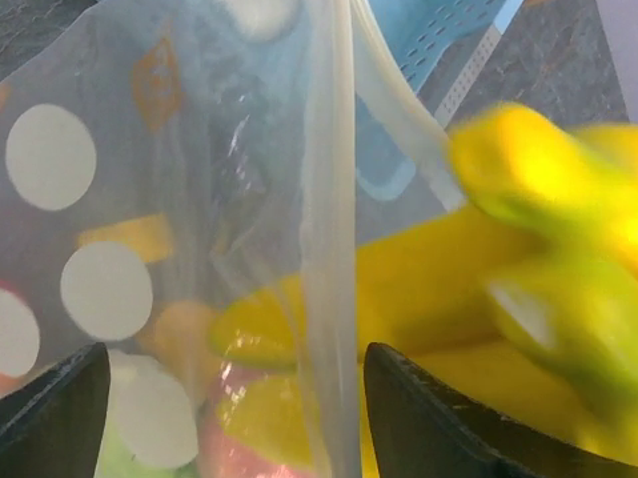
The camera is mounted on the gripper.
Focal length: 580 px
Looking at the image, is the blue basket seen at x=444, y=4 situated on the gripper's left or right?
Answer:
right
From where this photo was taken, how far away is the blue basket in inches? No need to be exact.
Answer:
16
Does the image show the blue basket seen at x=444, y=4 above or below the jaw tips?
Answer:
above
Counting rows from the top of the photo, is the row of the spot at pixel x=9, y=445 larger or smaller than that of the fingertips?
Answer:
larger
